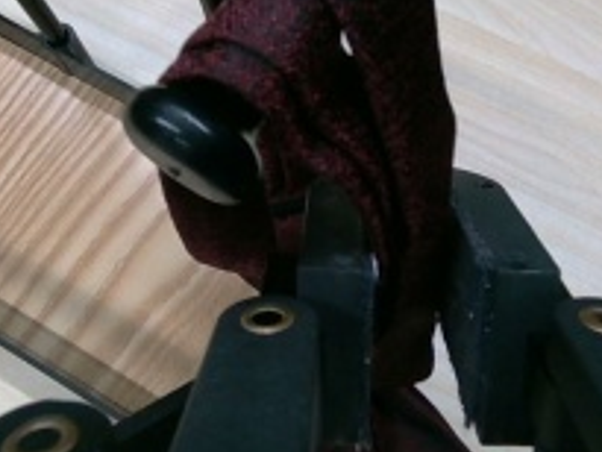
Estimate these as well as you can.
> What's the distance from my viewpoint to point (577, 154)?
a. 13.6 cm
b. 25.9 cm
b
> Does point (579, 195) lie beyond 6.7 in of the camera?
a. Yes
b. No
a
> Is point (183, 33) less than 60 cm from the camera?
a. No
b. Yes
b
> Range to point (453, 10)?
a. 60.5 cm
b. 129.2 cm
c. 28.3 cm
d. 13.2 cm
c
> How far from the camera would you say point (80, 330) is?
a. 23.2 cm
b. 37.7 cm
a
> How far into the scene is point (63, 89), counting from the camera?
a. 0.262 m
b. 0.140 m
a
